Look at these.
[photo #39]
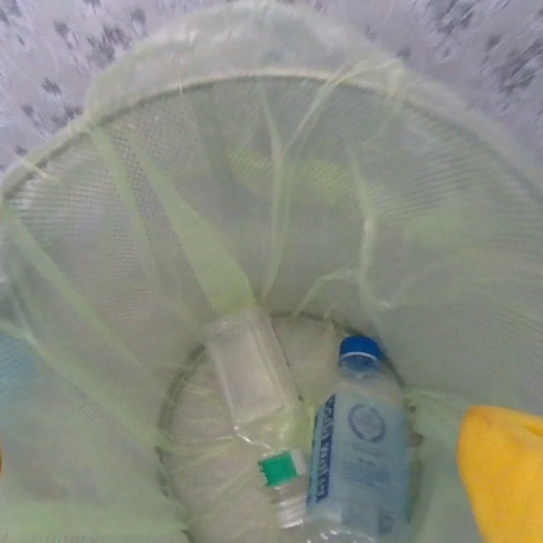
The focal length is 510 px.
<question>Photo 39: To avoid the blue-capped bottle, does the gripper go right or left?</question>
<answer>left</answer>
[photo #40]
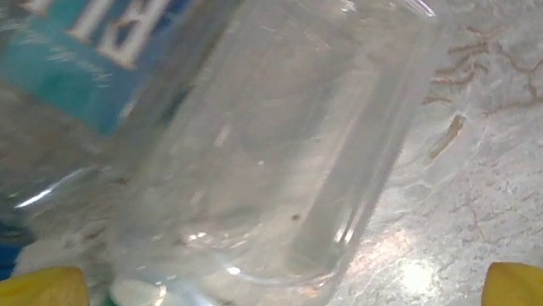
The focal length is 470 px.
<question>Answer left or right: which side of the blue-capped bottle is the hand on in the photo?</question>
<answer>right</answer>
